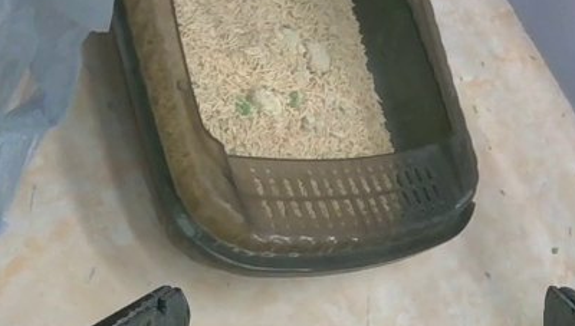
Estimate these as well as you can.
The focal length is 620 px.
**Question:** How far away from the viewer does the spot at pixel column 314, row 157 sit, in m?
**Answer:** The distance between the camera and the spot at pixel column 314, row 157 comes out to 0.476 m.

**Question:** Checking: how far is the spot at pixel column 400, row 246 from my camera right now, in m?
**Answer:** The spot at pixel column 400, row 246 sits 0.415 m from the camera.

**Question:** How much distance separates the camera from the spot at pixel column 32, row 167, in m?
**Answer:** From the lens, the spot at pixel column 32, row 167 is about 0.398 m away.

